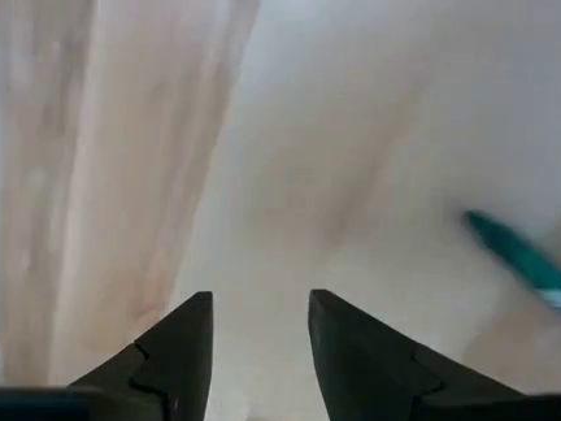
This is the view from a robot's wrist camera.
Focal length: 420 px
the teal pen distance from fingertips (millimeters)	78
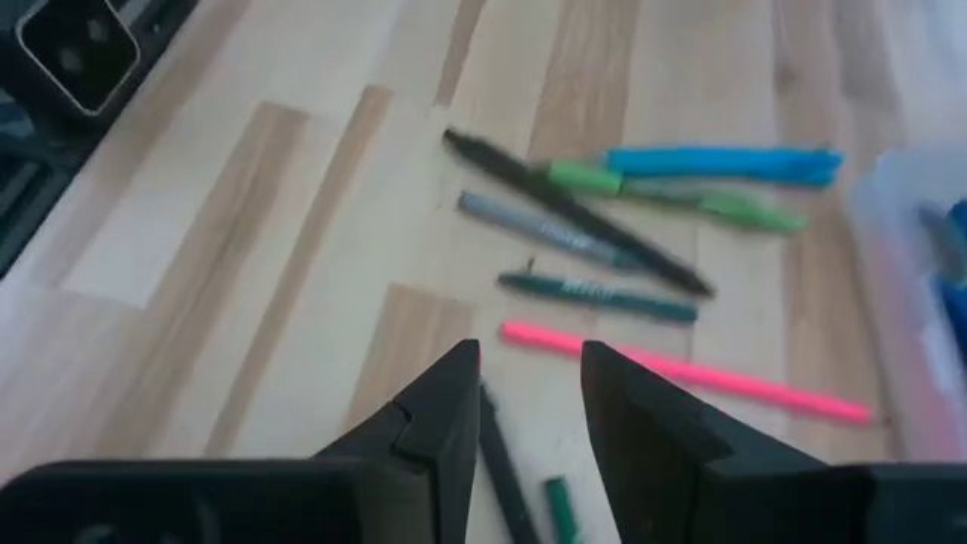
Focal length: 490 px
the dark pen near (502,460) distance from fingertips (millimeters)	91
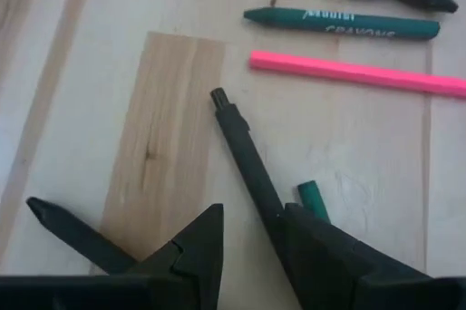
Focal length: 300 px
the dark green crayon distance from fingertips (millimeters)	97
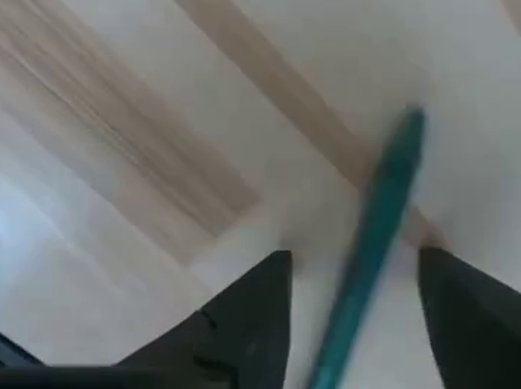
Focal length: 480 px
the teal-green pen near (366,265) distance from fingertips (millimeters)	3
